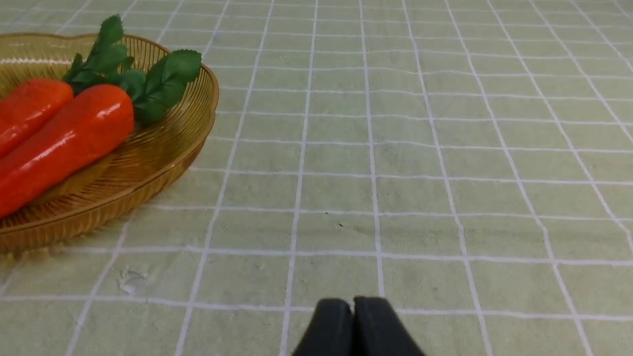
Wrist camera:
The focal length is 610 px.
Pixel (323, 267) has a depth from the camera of 0.332 meters.
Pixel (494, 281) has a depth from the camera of 0.326 meters.
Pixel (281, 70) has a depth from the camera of 0.535 meters.
